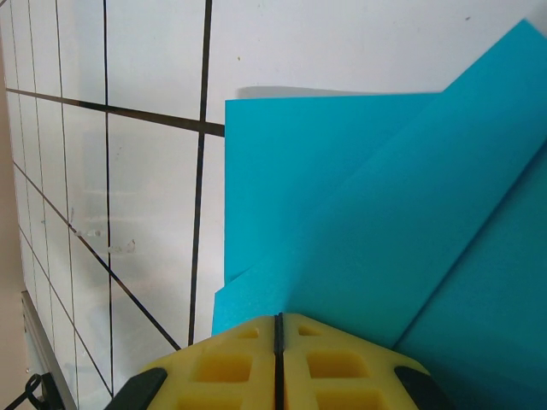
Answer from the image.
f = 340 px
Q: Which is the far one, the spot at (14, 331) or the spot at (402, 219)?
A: spot at (14, 331)
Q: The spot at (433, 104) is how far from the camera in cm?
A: 6.1
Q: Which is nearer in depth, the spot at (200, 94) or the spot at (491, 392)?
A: spot at (491, 392)
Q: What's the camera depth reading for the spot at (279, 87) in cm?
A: 9.1
